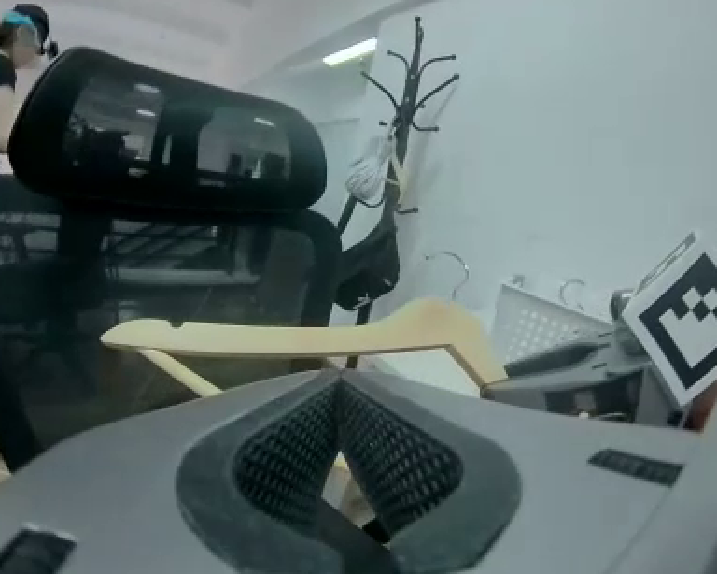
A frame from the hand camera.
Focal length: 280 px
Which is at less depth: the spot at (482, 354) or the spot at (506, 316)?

spot at (482, 354)

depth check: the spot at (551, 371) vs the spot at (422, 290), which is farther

spot at (422, 290)

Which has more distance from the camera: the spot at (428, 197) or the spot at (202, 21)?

spot at (202, 21)

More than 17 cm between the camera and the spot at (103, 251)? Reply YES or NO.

YES.

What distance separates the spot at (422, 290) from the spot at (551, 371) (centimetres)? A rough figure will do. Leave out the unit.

98

